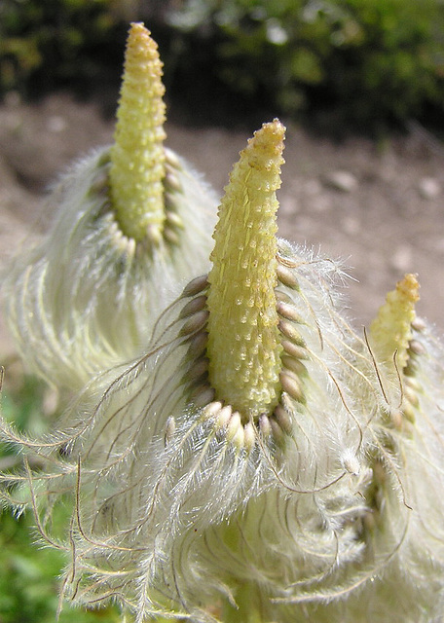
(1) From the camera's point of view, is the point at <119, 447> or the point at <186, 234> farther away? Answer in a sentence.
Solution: The point at <186, 234> sits farther back.
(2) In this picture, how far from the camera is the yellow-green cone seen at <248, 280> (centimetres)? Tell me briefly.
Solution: About 11.7 centimetres from the camera.
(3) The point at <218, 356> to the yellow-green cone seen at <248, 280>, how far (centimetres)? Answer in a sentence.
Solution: They're about 1.1 centimetres apart.
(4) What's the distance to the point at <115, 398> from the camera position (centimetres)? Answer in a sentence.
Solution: I'd say 13.2 centimetres.
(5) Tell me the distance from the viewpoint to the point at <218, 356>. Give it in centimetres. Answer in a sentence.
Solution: I'd say 12.3 centimetres.
